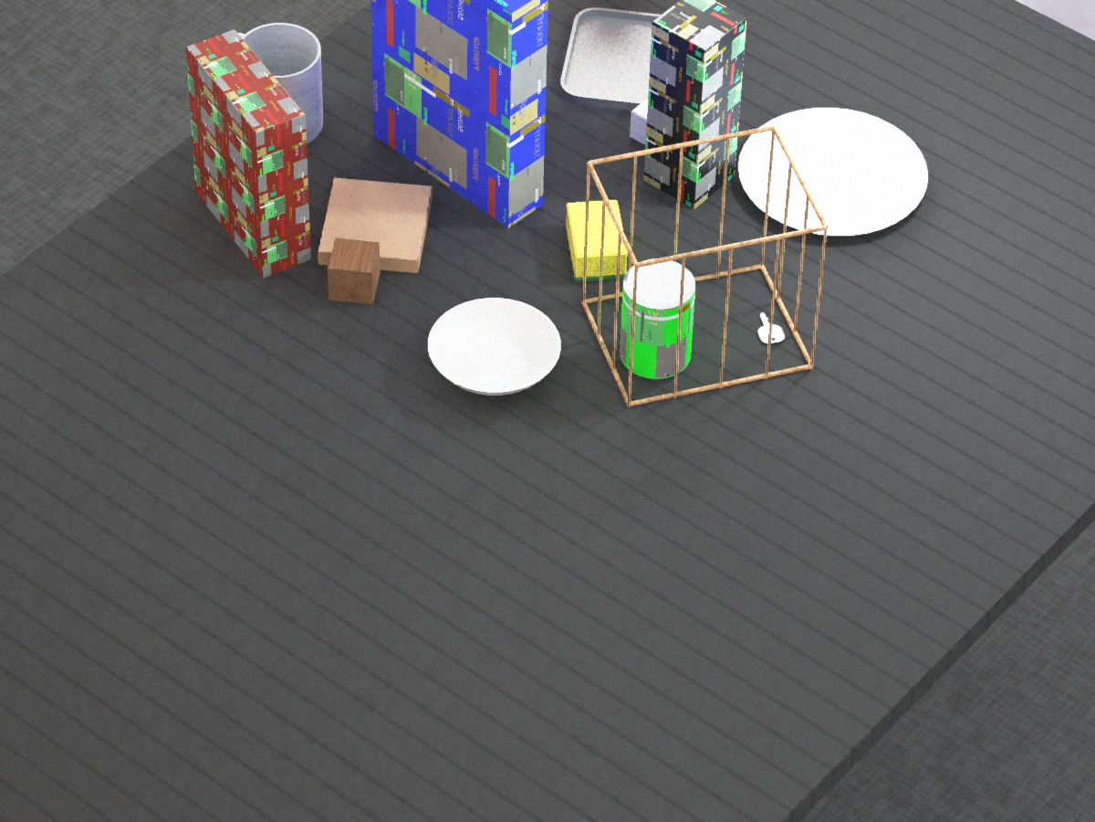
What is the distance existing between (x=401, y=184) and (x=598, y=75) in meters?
0.299

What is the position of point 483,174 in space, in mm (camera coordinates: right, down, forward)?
(-69, -253, 3910)

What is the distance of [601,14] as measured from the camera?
417.2 centimetres

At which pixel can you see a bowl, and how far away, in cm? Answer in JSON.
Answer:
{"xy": [494, 345], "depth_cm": 380.1}

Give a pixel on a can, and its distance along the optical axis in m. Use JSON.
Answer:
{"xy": [657, 320], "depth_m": 3.709}

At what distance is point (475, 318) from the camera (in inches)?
149.92

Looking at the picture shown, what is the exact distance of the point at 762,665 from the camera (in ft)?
11.525

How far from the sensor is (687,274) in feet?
12.232

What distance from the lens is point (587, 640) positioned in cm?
353.0

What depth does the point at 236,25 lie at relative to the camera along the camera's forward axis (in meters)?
5.369

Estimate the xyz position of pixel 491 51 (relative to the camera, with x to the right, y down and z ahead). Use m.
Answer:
(-0.058, -0.373, 3.776)

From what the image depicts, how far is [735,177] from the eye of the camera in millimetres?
3994

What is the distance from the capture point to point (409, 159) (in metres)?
4.002

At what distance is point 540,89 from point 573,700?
0.709 meters

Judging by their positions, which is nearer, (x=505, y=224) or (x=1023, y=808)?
(x=505, y=224)

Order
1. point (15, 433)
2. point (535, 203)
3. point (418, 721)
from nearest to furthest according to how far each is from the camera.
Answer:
1. point (418, 721)
2. point (15, 433)
3. point (535, 203)

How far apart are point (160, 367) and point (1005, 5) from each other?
3.645 ft

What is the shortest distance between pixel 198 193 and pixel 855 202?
71.5 cm

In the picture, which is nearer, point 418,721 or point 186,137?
point 418,721
